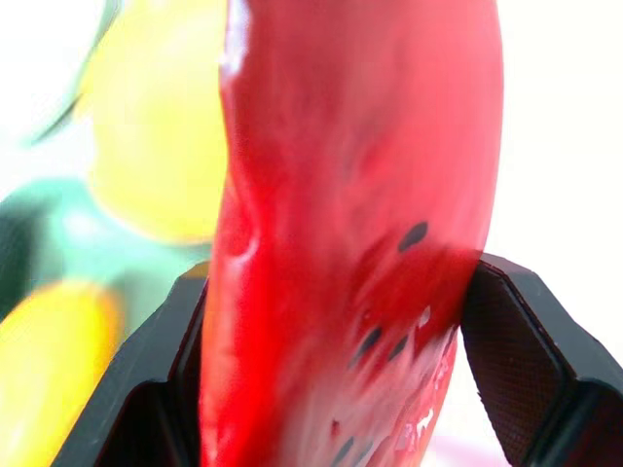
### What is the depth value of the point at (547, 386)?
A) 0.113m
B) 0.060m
B

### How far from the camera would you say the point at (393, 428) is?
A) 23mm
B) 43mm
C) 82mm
C

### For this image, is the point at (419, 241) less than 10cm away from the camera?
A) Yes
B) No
A

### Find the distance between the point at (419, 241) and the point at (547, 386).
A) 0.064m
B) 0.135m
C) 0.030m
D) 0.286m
C

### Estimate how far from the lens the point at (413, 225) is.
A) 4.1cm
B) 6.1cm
B

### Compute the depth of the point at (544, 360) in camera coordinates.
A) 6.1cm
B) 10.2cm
A

